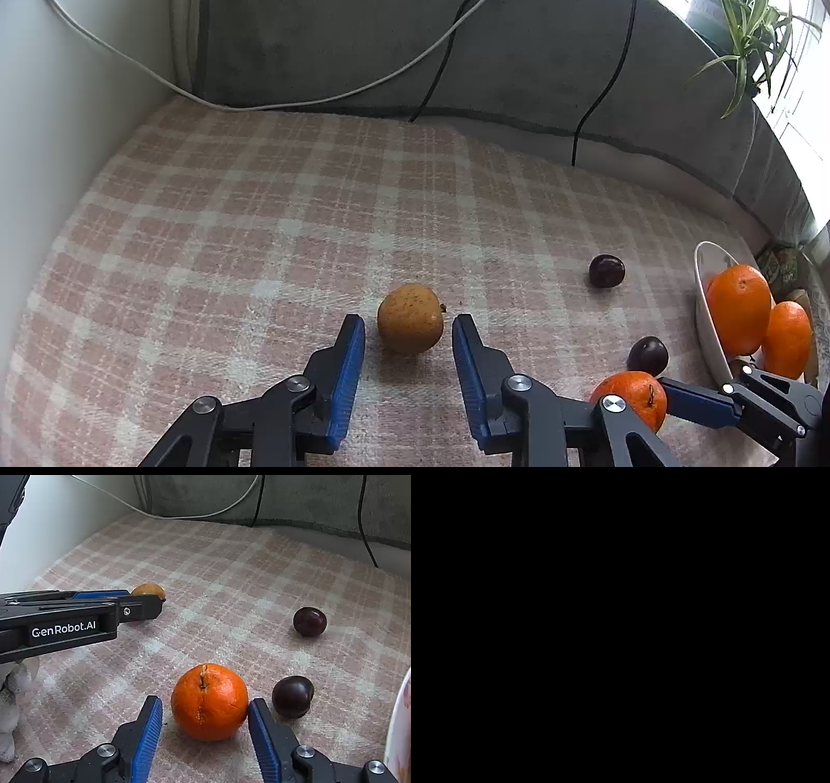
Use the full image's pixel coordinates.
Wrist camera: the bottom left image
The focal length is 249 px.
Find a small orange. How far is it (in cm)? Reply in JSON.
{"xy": [209, 702], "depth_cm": 11.3}
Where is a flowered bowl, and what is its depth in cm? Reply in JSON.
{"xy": [402, 709], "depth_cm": 9.0}
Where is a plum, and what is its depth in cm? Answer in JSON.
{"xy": [293, 697], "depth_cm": 12.3}
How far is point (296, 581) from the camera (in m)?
0.21
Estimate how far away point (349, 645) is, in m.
0.16
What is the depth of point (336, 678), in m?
0.14
